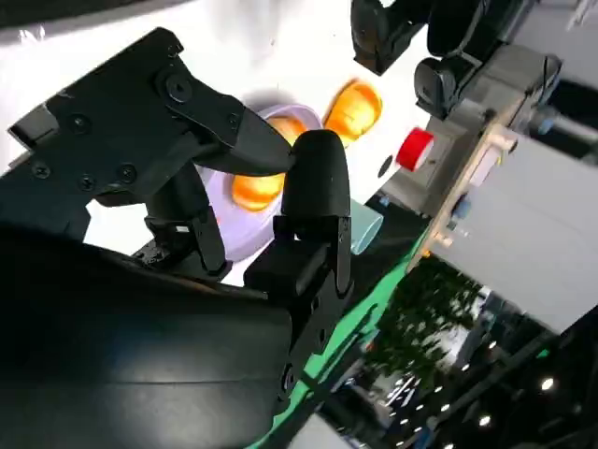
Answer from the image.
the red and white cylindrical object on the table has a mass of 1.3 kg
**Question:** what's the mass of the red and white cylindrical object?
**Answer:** 1.3 kg

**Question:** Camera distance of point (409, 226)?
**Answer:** 1214 mm.

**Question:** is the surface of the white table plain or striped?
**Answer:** plain

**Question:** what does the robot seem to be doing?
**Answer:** putting food on a plate

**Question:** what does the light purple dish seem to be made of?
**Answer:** probably plastic

